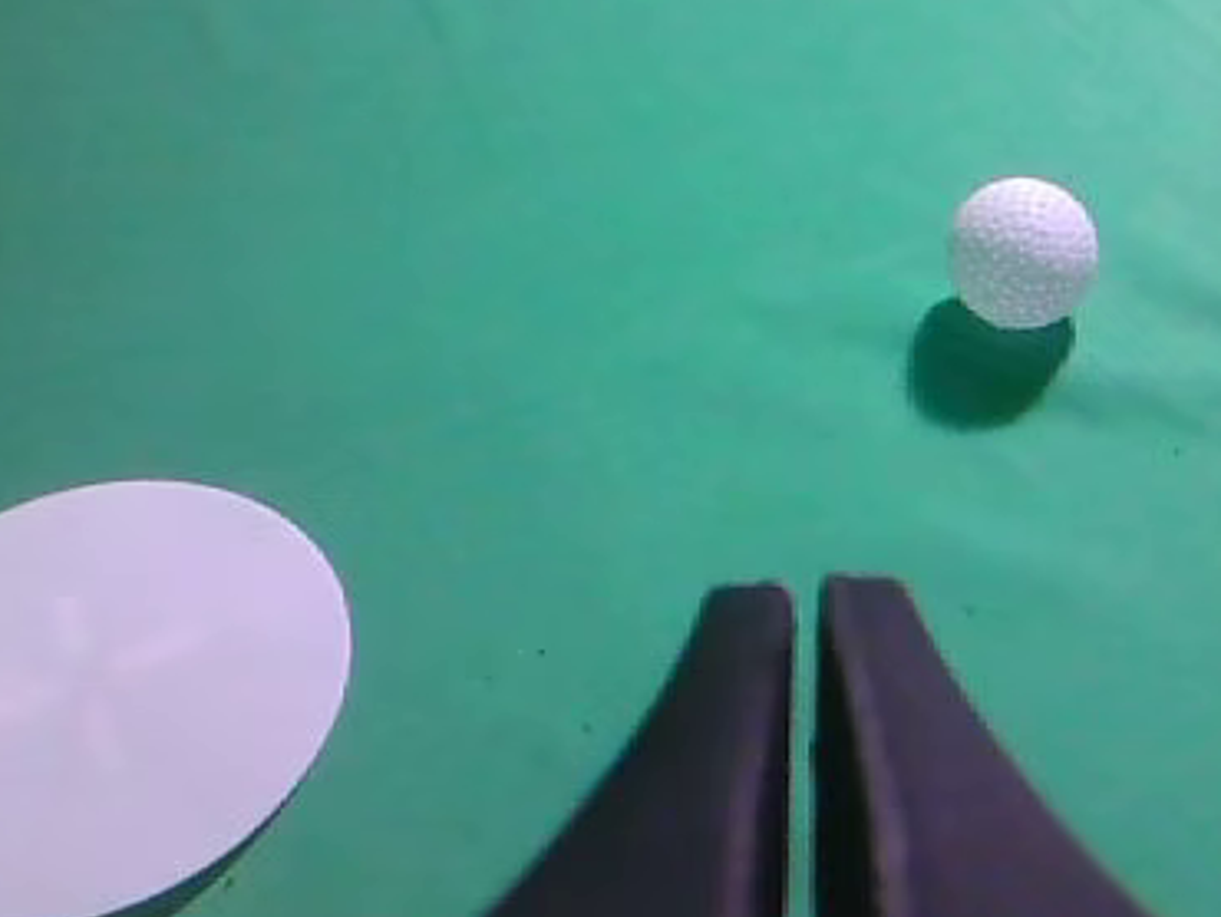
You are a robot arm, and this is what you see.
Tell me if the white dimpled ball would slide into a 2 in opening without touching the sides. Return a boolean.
true
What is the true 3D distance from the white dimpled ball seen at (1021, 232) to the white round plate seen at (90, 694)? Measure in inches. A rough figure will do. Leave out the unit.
10
